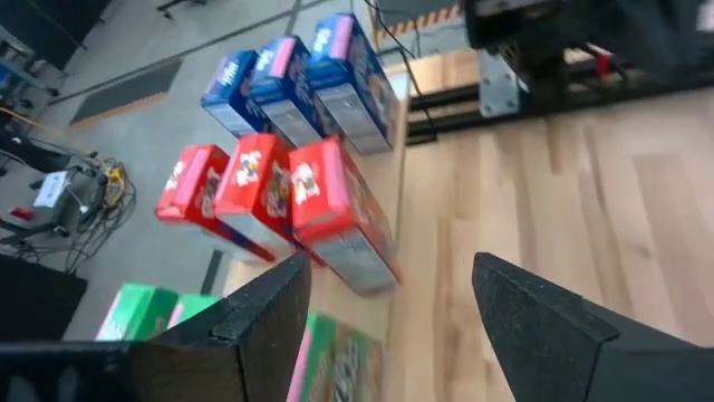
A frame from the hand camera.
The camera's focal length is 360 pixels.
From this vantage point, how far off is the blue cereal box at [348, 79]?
31.4 cm
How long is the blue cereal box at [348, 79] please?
14.0 cm
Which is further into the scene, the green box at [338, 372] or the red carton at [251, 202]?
The red carton
